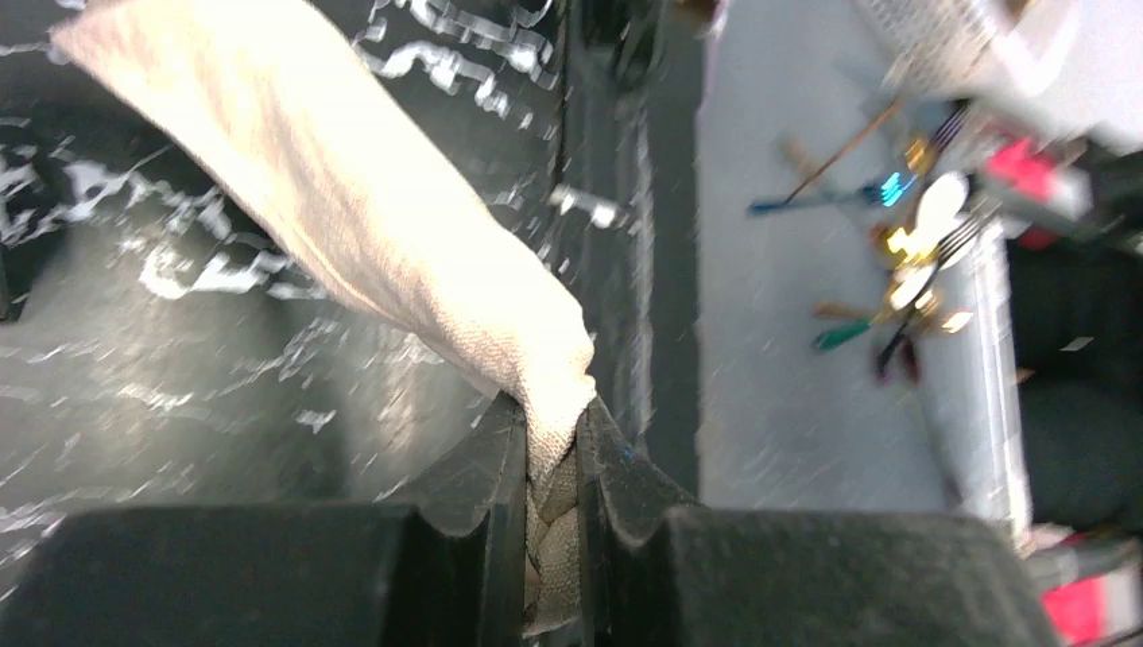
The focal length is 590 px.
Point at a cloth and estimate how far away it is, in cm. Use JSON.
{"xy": [263, 95], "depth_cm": 14.7}
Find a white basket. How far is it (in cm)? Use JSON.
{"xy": [969, 53], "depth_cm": 55.6}
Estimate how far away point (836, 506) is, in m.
0.49
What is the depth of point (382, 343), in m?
0.32
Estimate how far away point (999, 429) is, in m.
0.64
